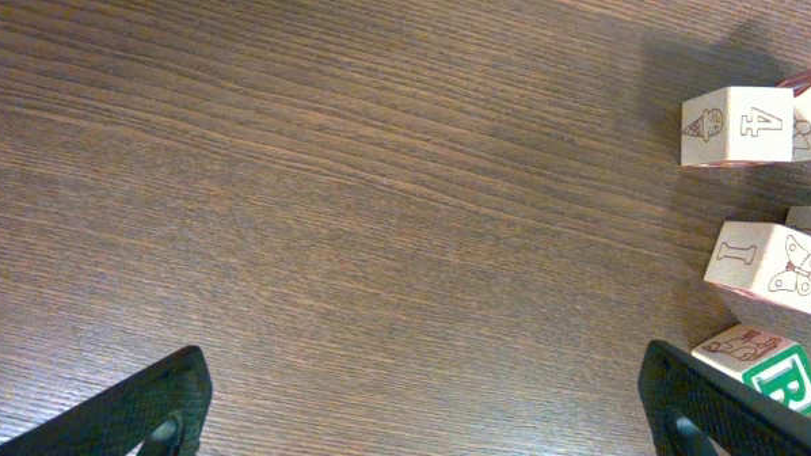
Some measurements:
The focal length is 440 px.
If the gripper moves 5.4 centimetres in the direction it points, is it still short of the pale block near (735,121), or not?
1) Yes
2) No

1) Yes

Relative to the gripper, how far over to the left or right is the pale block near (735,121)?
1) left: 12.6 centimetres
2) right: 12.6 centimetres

2) right: 12.6 centimetres

